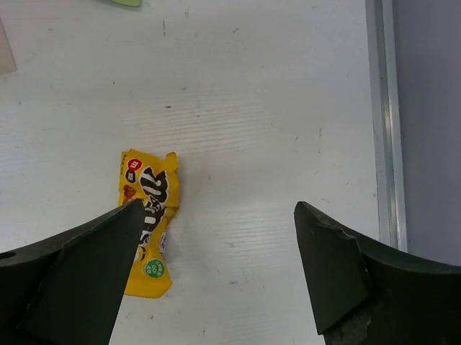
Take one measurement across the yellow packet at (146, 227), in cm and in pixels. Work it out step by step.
Real size ~ 11.7 cm
Opposite edges: (143, 297), (150, 154)
Apparent size = sqrt((150 - 143)**2 + (297 - 154)**2) = 143 px
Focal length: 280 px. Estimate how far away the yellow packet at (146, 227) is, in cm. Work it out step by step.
Distance from the camera = focal length * real size / apparent size = 280 * 11.7 / 143 = 22.9 cm
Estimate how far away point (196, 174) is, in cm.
25.6
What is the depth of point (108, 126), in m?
0.248
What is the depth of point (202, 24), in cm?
24.8
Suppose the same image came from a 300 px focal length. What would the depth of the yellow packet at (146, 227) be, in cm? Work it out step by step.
Distance from the camera = focal length * real size / apparent size = 300 * 11.7 / 143 = 24.5 cm
